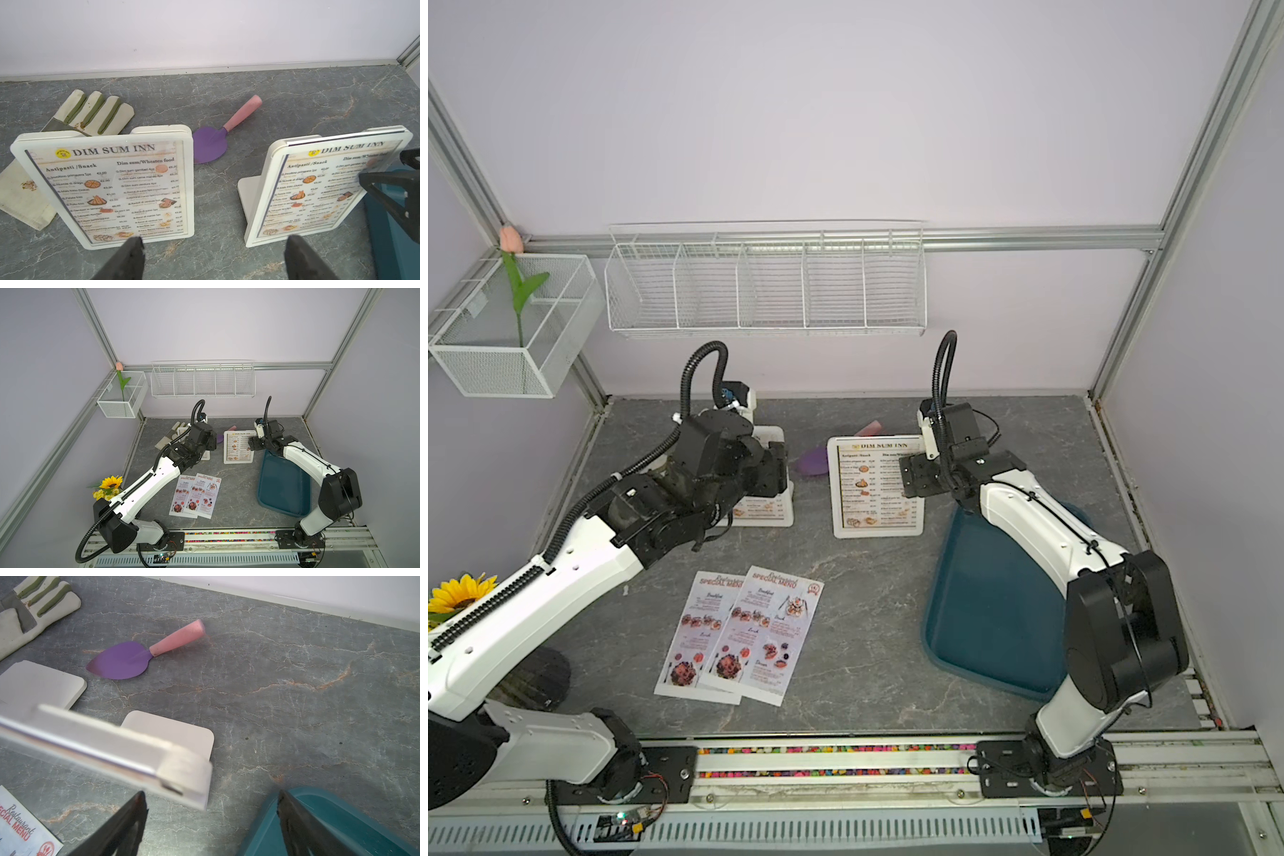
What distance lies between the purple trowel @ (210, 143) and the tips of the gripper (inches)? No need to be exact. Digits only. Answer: 14
